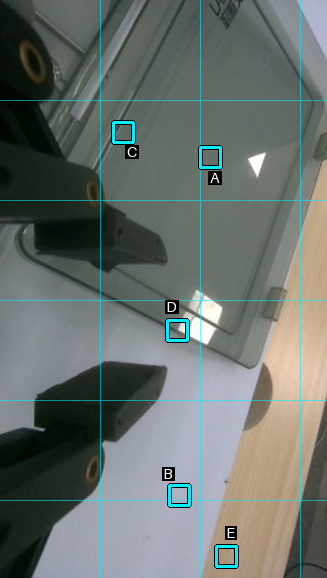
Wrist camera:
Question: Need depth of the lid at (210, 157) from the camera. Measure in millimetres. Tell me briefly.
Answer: In camera coordinates, the lid at (210, 157) has a depth of 167 millimeters.

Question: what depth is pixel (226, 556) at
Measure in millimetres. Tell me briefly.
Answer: The z-distance from the camera to pixel (226, 556) is 187 millimeters.

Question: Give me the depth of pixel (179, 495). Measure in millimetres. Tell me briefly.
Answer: The depth of pixel (179, 495) is 152 millimeters.

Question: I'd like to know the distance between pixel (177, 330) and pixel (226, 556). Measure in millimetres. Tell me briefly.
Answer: As the crow flies, pixel (177, 330) to pixel (226, 556) is 156 millimeters.

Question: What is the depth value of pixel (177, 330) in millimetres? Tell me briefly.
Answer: The distance from the camera to pixel (177, 330) is 154 millimeters.

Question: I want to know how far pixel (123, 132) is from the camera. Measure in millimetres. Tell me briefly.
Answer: Looking through the camera, pixel (123, 132) is about 145 millimeters away.

